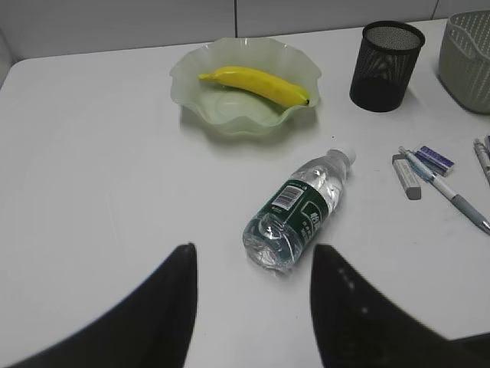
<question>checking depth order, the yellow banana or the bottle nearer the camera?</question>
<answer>bottle</answer>
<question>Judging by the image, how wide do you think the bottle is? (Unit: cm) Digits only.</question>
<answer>5.4</answer>
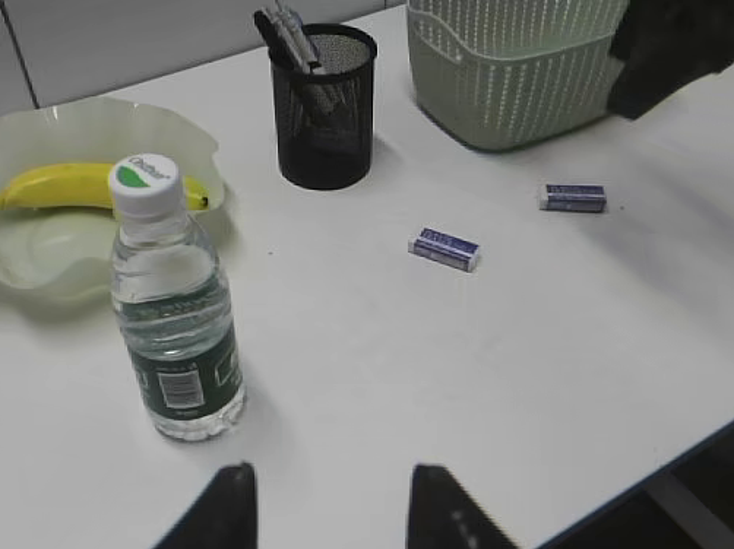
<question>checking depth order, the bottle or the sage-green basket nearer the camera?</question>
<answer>bottle</answer>
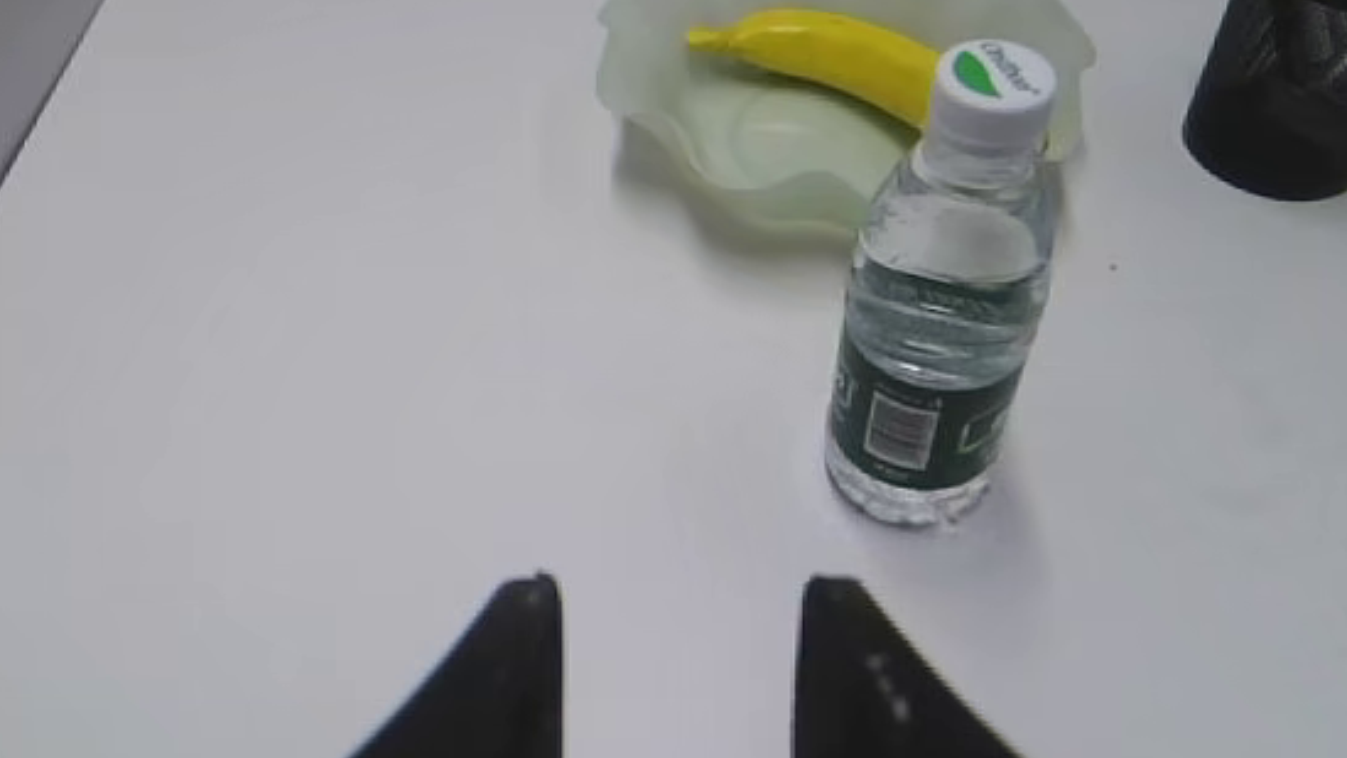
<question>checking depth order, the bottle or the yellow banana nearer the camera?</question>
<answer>bottle</answer>
